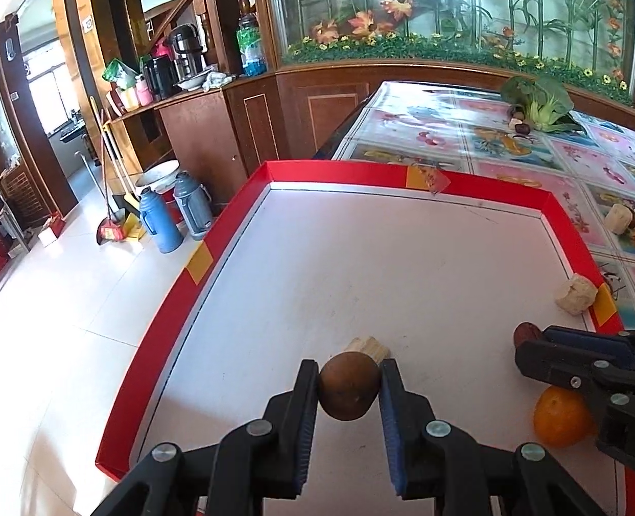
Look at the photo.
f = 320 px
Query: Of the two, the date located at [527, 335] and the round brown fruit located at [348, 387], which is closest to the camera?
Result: The round brown fruit.
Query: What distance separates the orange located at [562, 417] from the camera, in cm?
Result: Approximately 8.4 centimetres.
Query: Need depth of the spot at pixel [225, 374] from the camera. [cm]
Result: Approximately 14.4 centimetres.
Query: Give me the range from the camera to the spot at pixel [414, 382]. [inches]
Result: Approximately 5.1 inches.
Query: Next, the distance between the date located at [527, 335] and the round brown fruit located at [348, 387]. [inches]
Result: Approximately 3.7 inches.
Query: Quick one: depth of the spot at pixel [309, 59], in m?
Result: Approximately 1.151 metres.
